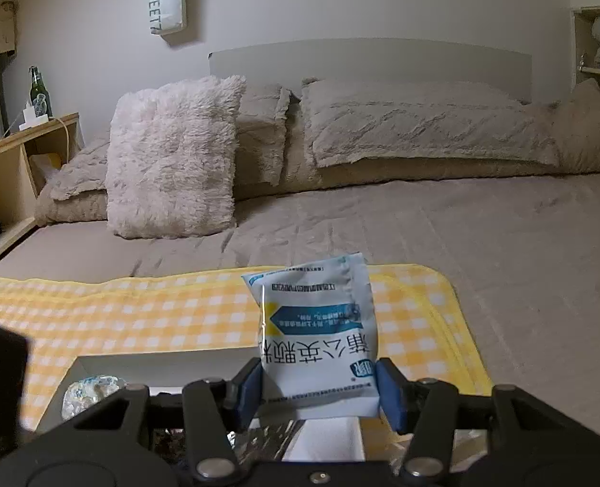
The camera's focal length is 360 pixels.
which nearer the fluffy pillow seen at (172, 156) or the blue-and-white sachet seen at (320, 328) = the blue-and-white sachet
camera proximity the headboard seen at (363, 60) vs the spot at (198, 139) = the spot at (198, 139)
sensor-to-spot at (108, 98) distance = 1.113 m
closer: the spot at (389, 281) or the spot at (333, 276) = the spot at (333, 276)
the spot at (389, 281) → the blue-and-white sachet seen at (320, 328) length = 0.376 m
